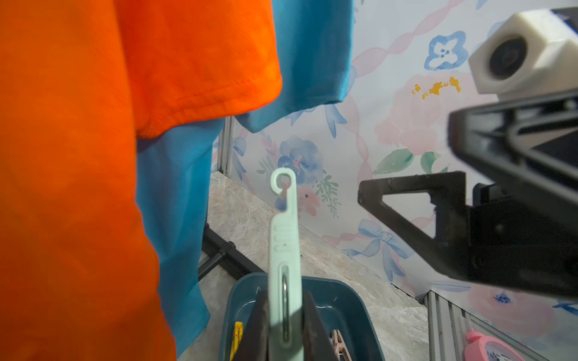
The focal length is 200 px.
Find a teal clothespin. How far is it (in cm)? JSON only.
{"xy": [286, 319], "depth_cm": 7.3}
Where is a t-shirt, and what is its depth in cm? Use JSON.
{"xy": [111, 72], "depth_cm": 7.8}
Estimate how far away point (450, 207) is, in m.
0.136
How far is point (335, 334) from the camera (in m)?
0.365
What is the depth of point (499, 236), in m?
0.128
